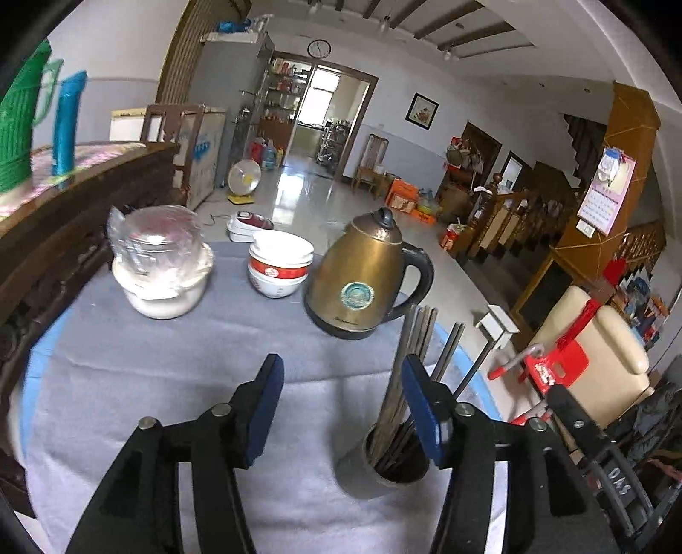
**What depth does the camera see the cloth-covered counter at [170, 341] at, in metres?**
approximately 0.345 m

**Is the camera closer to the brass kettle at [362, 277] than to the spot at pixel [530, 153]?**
yes

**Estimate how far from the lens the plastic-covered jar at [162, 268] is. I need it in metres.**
approximately 0.308 m

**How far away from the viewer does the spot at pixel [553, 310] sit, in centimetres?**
approximately 138.5 cm

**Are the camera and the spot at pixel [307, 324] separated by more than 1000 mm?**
no

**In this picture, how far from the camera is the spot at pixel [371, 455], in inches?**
approximately 9.8 in

